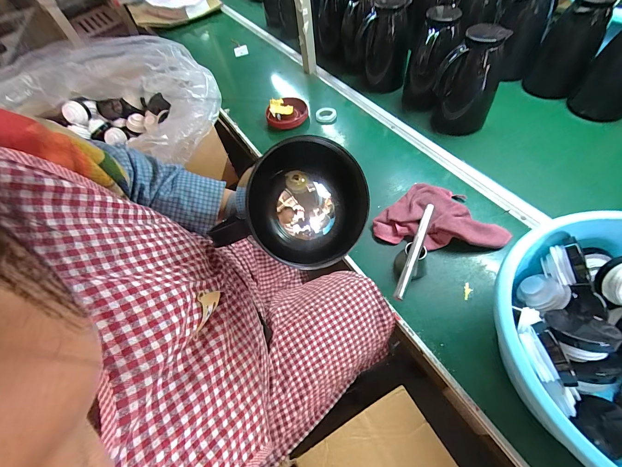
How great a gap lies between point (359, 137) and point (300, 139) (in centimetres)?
60.3

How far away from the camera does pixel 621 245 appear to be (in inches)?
17.81

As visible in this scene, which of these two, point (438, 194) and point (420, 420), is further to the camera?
point (438, 194)

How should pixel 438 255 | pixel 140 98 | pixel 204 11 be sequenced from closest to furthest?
pixel 438 255
pixel 140 98
pixel 204 11

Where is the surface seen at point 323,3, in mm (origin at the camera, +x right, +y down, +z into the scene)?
(43, -787, 1010)

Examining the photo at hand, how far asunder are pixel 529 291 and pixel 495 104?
25.34 inches

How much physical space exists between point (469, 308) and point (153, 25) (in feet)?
6.496

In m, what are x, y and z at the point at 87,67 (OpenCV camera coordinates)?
(-0.728, -0.540, 0.961)

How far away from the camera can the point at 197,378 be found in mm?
257

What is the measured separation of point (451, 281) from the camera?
0.552m

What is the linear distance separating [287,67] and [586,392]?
119.9cm

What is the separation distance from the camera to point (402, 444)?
444 millimetres

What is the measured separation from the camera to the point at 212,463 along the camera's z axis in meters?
0.234

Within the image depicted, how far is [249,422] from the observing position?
0.280 m

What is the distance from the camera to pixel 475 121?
77.8 cm

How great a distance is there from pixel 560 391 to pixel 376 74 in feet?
3.124

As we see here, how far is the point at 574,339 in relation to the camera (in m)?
0.381

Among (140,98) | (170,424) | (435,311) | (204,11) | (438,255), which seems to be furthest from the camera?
(204,11)

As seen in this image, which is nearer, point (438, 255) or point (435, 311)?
point (435, 311)

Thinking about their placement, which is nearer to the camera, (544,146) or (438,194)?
(438,194)

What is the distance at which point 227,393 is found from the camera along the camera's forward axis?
272 millimetres

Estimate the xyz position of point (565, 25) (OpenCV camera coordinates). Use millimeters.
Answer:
(643, -525, 745)

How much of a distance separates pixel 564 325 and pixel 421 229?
0.808ft
